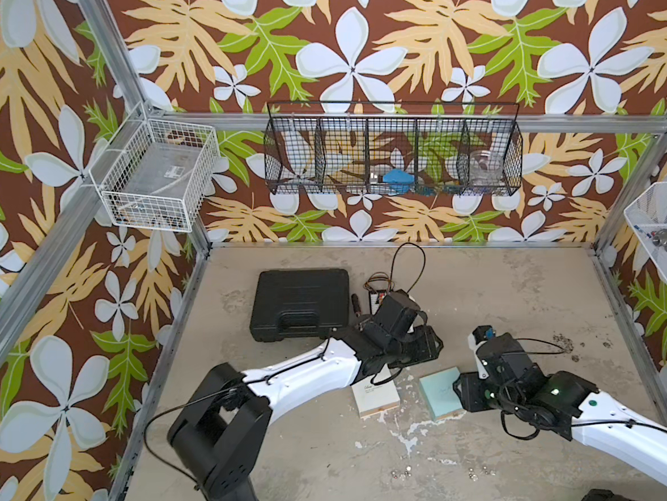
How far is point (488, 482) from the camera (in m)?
0.83
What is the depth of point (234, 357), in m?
1.00
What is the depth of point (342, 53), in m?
0.85
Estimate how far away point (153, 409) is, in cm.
96.0
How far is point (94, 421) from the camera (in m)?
0.80
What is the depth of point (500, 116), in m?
0.95
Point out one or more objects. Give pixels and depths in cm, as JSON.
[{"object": "blue object in basket", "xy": [400, 180], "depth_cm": 96.5}, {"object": "white wire basket", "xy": [154, 173], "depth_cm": 86.1}, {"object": "black wire basket", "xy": [328, 148], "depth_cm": 100.7}, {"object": "black plastic tool case", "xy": [288, 302], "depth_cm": 103.5}]
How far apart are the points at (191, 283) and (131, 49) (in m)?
0.59
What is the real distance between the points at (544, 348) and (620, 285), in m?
0.37
